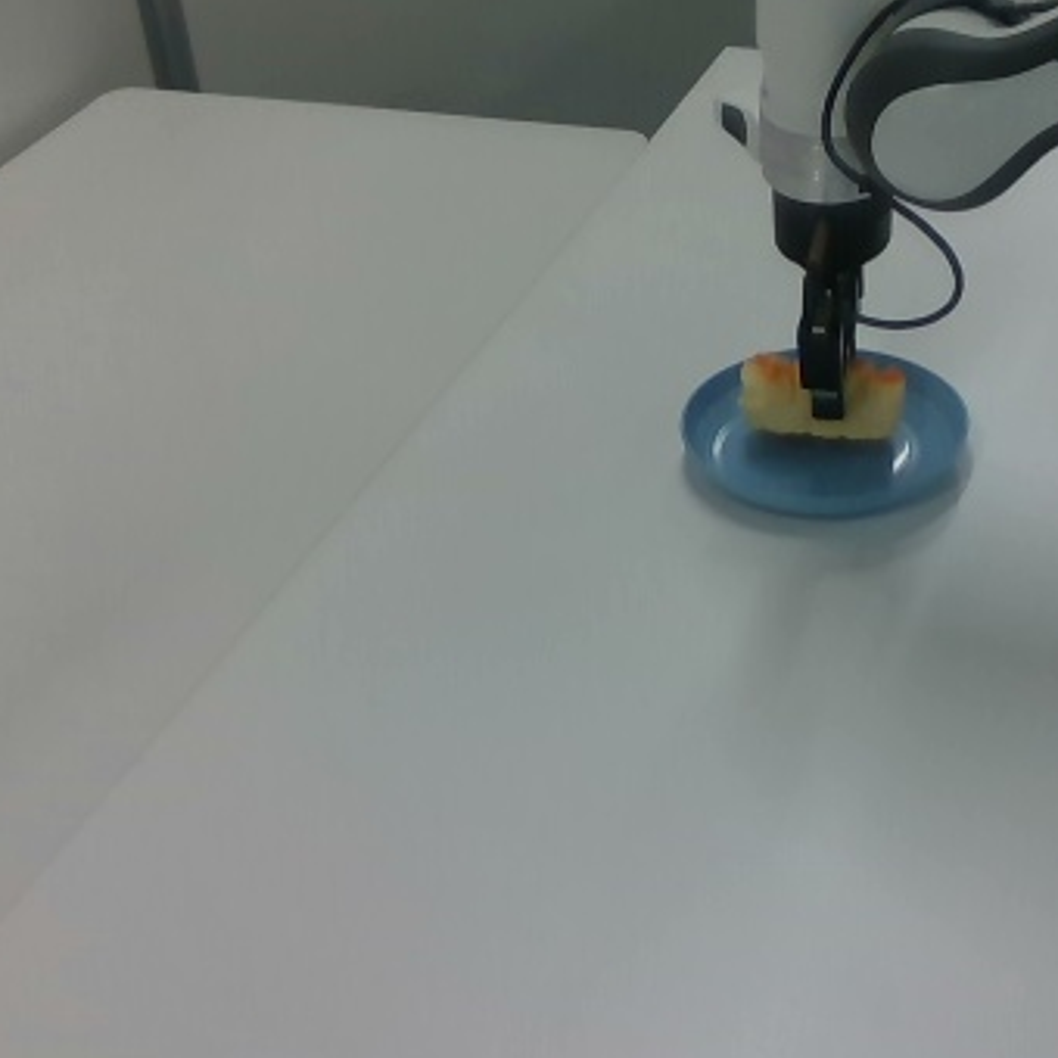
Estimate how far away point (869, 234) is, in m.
1.17
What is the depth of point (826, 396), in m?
1.25
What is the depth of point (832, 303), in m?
1.20
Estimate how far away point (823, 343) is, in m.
1.19
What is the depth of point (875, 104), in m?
0.99
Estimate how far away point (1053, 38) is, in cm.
94.5
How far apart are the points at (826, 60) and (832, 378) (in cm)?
21.9
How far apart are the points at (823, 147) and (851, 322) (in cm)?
14.2
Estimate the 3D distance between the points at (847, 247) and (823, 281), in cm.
2.9
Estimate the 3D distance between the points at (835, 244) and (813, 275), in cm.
2.8
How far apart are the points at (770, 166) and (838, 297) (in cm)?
9.7
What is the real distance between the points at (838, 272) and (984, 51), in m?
0.24
